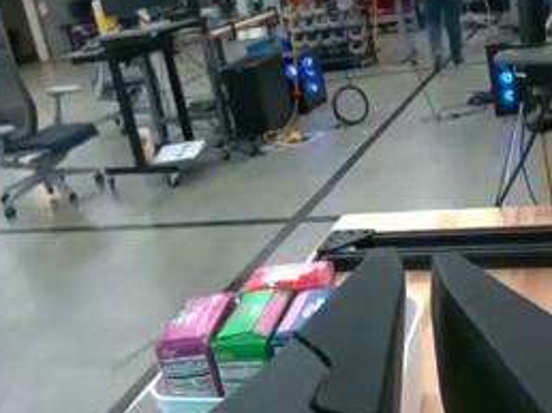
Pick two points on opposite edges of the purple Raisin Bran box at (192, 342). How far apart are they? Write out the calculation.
True span ≈ 7.0 cm
Opposite edges: (186, 397), (197, 299)
Apparent span = √((197 − 186)² + (397 − 299)²) = 99 px
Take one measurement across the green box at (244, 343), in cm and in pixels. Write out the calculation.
True span ≈ 7.4 cm
Opposite edges: (220, 381), (279, 291)
Apparent span = √((279 − 220)² + (381 − 291)²) = 108 px
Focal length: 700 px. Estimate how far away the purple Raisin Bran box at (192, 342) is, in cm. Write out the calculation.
Depth = focal length × true span ÷ apparent span = 700 × 7.0 ÷ 99 = 49.5 cm
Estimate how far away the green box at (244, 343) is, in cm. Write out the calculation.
Depth = focal length × true span ÷ apparent span = 700 × 7.4 ÷ 108 = 48.0 cm
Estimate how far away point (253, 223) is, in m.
2.812
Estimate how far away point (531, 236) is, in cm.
74.7
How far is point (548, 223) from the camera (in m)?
0.761
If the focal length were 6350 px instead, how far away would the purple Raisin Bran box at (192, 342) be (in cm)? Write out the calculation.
Depth = focal length × true span ÷ apparent span = 6350 × 7.0 ÷ 99 = 449.0 cm
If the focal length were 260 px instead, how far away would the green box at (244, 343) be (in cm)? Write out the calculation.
Depth = focal length × true span ÷ apparent span = 260 × 7.4 ÷ 108 = 17.8 cm
